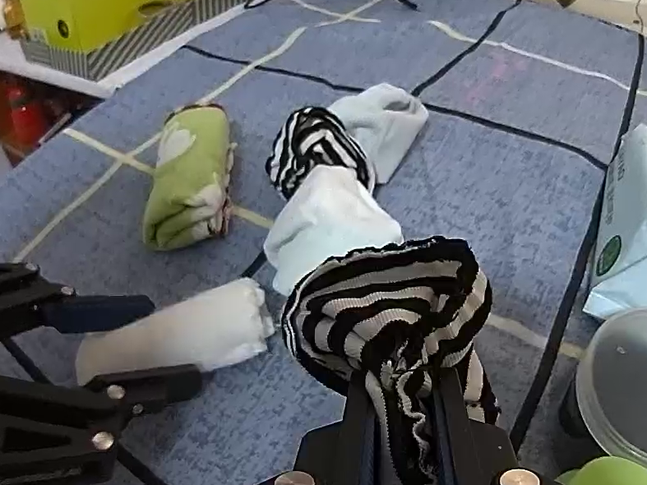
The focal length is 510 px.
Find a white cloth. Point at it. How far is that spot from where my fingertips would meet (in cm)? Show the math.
Where the fingertips would meet: at (402, 393), depth ~ 12.9 cm
White cloth: at (333, 216), depth ~ 23.9 cm
Forward = object depth - fingertip depth = 23.9 - 12.9 = 11.0 cm
Right of the fingertips ~ -3.2 cm
Down from the fingertips ~ -5.4 cm
Straight-line distance = sqrt(forward**2 + right**2 + down**2) = sqrt(11.0**2 + (-3.2)**2 + (-5.4)**2) = 12.7 cm
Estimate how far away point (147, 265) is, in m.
0.276
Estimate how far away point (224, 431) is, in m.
0.211
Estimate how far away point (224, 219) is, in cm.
28.6
